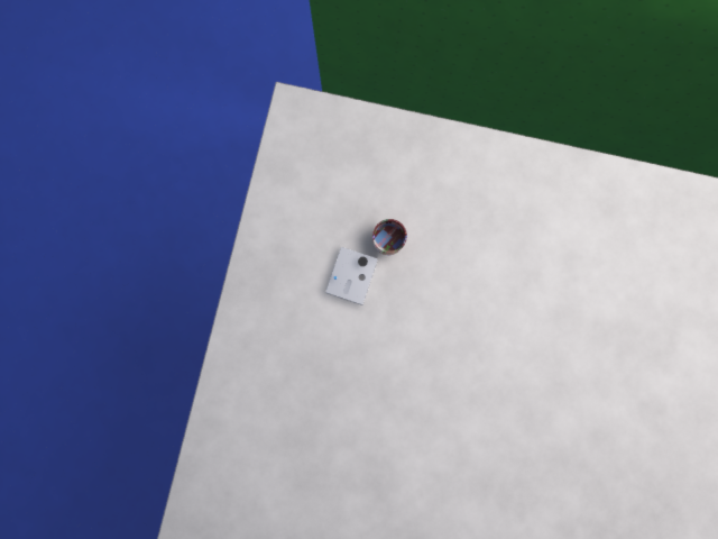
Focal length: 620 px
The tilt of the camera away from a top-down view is 8 deg.
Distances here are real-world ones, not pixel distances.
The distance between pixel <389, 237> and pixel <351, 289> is 10.1 cm.
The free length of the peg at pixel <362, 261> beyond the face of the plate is 0.8 cm.
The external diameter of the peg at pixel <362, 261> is 1.5 cm.
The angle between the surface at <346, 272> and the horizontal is 0 deg.
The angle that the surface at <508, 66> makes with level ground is 90 deg.
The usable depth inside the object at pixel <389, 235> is 3.3 cm.
